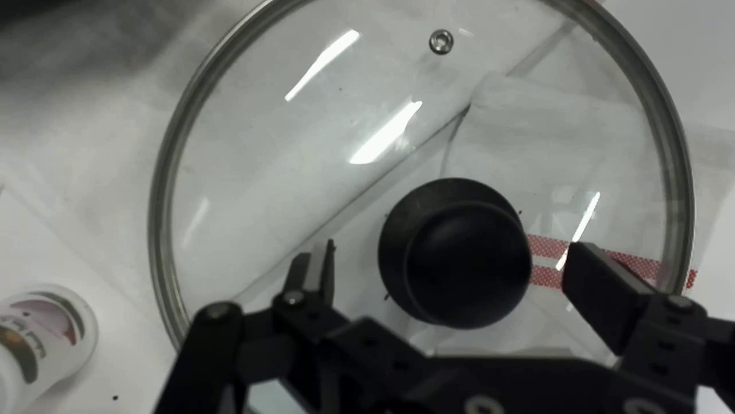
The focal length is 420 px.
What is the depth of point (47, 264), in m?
0.19
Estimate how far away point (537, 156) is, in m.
0.20
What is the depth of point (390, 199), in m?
0.20
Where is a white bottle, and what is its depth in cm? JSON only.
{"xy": [48, 339], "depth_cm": 16.5}
